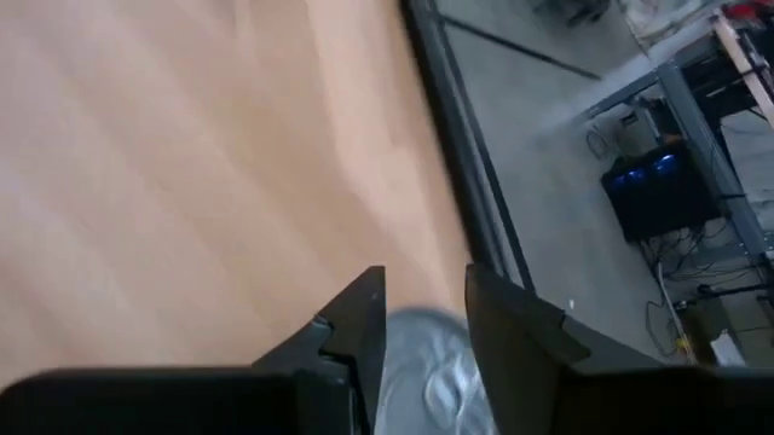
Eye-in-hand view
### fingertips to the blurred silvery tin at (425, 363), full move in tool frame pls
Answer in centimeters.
Shift 1.0 cm right, 8.9 cm down and 7.0 cm forward.

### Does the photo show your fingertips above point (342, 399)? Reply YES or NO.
YES.

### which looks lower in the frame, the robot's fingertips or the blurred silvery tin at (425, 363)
The blurred silvery tin at (425, 363) is lower in the frame.

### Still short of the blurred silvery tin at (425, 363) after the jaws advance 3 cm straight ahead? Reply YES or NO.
YES.

